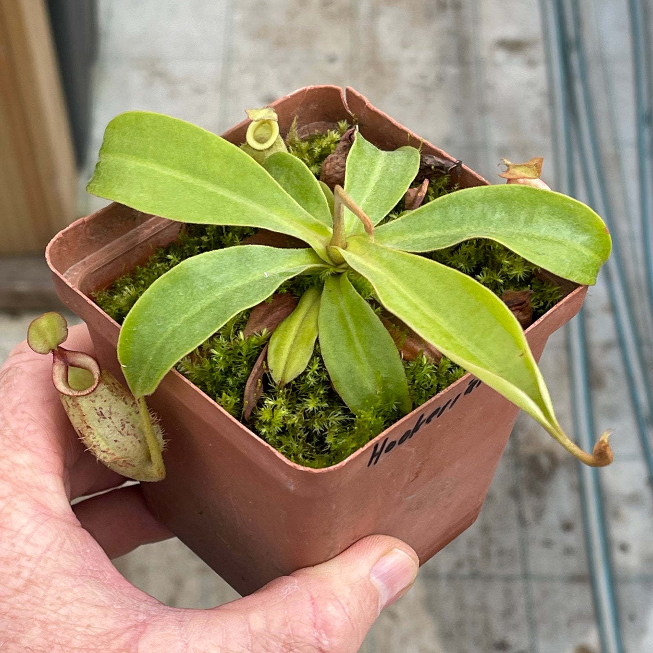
| the green strap-shaped leaf located at 194,178 width across | 2.1 centimeters |
| the plant rosette located at 323,318 real width | 13.3 centimeters |
| the pot rim located at 214,402 width across | 7.9 centimeters |
